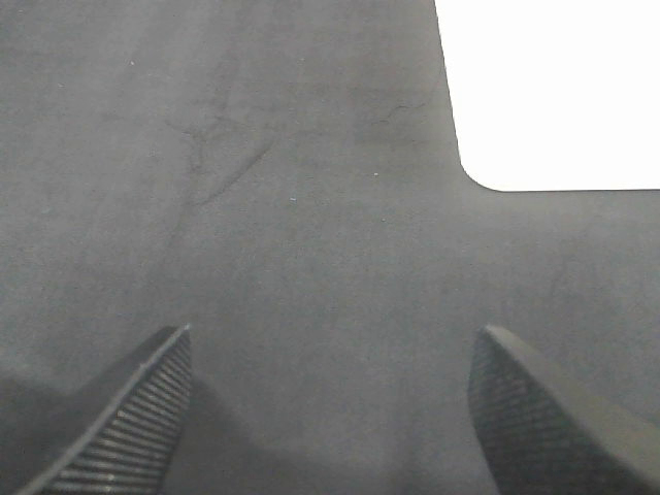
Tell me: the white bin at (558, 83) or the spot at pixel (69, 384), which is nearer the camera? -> I'd say the spot at pixel (69, 384).
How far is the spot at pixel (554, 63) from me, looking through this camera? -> 48.1 cm.
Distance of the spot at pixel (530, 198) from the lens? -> It's 39.7 cm away.
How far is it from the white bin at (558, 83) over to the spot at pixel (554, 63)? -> Around 2.7 cm.
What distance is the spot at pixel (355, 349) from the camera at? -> Maybe 33.7 cm.
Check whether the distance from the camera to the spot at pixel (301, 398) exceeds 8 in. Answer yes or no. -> yes
